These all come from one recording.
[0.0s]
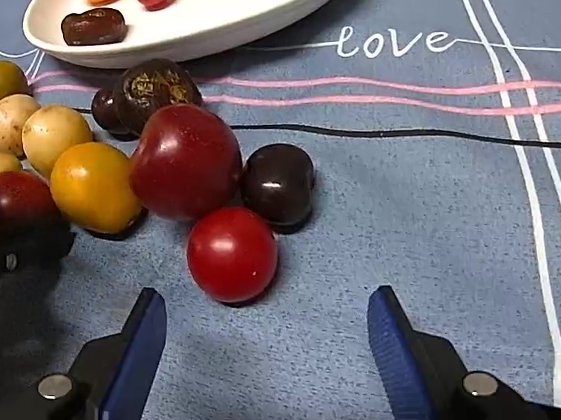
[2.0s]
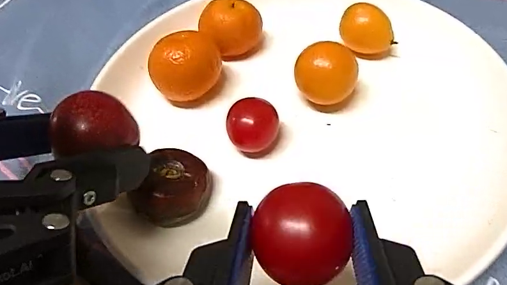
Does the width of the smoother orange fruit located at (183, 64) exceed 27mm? yes
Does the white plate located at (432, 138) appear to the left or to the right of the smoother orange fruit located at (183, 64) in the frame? right
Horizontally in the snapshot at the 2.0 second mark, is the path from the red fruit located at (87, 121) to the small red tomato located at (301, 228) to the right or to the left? right
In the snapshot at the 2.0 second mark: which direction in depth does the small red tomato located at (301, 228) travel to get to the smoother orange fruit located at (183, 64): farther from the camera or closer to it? farther
